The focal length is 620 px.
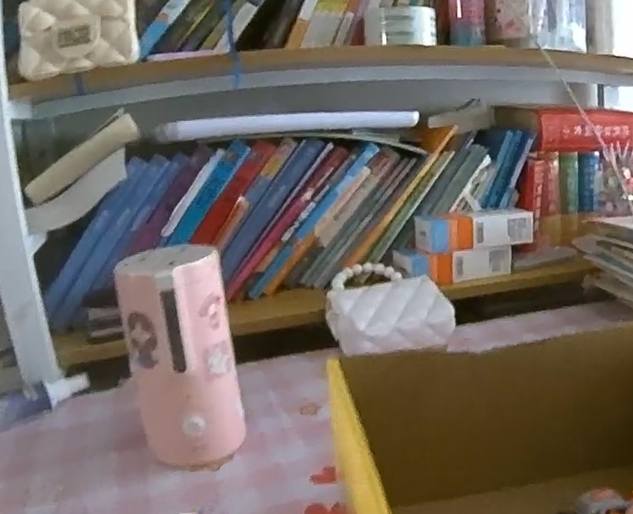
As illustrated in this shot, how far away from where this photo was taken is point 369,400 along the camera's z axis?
37.3cm

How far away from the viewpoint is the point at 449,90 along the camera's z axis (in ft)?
2.902

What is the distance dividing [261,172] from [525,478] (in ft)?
1.515

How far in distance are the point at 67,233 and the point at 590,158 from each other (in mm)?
728

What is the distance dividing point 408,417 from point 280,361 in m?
0.296

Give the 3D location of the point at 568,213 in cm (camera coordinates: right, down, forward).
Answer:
(38.2, -7.7, 90.3)

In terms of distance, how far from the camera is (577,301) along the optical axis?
794mm

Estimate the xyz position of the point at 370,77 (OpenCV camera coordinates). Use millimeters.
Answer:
(65, -234, 782)

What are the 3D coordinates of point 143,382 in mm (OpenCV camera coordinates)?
(-136, 93, 463)

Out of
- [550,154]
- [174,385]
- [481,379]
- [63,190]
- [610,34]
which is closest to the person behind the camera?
[481,379]

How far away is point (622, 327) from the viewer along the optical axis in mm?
379

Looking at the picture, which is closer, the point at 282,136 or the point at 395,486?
the point at 395,486

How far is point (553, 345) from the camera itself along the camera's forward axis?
0.375 meters

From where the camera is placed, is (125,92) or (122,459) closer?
(122,459)

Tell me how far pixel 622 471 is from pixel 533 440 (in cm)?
8.6

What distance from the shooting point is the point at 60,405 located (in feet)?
1.952

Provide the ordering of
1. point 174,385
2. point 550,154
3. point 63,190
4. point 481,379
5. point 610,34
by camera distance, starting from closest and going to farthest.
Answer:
point 481,379 < point 174,385 < point 63,190 < point 610,34 < point 550,154

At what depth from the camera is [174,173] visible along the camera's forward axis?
2.297 ft

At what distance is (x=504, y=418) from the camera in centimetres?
38.5

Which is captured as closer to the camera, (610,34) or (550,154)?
(610,34)

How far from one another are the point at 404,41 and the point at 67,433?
1.759 feet

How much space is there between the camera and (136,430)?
1.759 ft

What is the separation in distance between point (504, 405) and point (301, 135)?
17.57 inches
